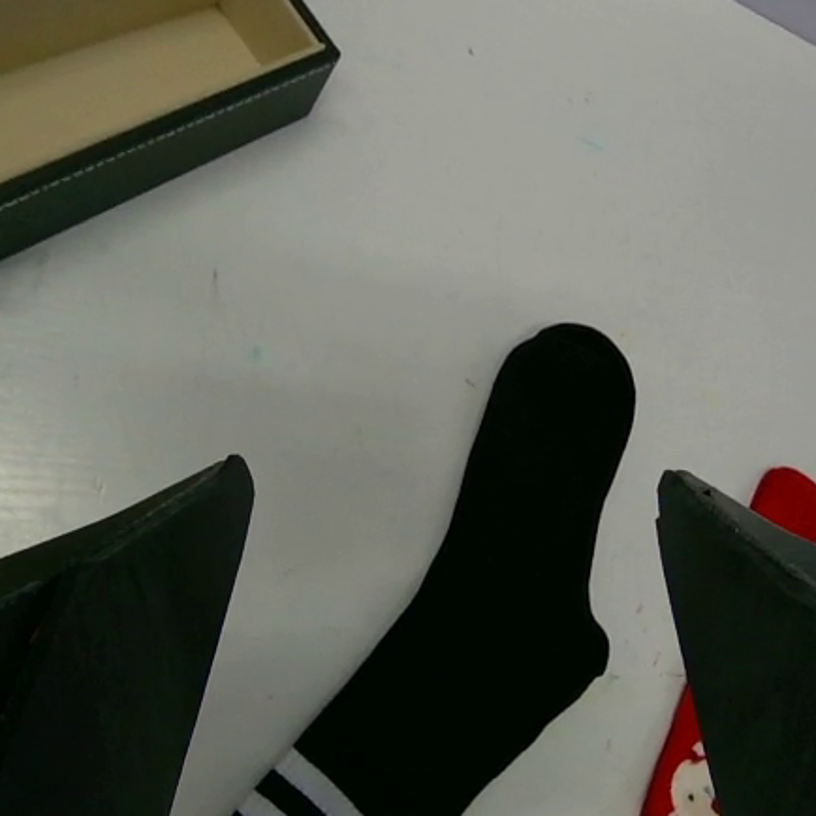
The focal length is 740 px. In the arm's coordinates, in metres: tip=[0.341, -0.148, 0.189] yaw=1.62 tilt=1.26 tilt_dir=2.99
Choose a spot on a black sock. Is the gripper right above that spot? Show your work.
Black sock: pixel (497, 643)
Spot straight below the gripper: (243, 557)
Offset right in the image ≈ 0.117 m
Offset up in the image ≈ -0.032 m
Image right, in the arm's axes = (cos(yaw), sin(yaw)) = (cos(1.62), sin(1.62)) = (-0.049, 0.999)
Image up, in the arm's axes = (-sin(yaw), cos(yaw)) = (-0.999, -0.049)
Move = offset right × image right + offset up × image up = 0.117 × (-0.049, 0.999) + (-0.032) × (-0.999, -0.049) = (0.026, 0.118) m
Goal = tip + move = (0.341, -0.148) + (0.026, 0.118) = (0.367, -0.030) m
Length of the move = √(0.026² + 0.118²) = 0.121 m
Lined up (within 0.02 m)? 0.121 ≥ 0.02, so no
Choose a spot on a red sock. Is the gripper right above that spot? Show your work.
Red sock: pixel (681, 813)
Spot straight below the gripper: (243, 557)
Offset right in the image ≈ 0.222 m
Offset up in the image ≈ -0.111 m
Image right, in the arm's axes = (cos(yaw), sin(yaw)) = (cos(1.62), sin(1.62)) = (-0.049, 0.999)
Image up, in the arm's axes = (-sin(yaw), cos(yaw)) = (-0.999, -0.049)
Move = offset right × image right + offset up × image up = 0.222 × (-0.049, 0.999) + (-0.111) × (-0.999, -0.049) = (0.100, 0.227) m
Goal = tip + move = (0.341, -0.148) + (0.100, 0.227) = (0.441, 0.079) m
Length of the move = √(0.100² + 0.227²) = 0.248 m
Lined up (within 0.02 m)? 0.248 ≥ 0.02, so no
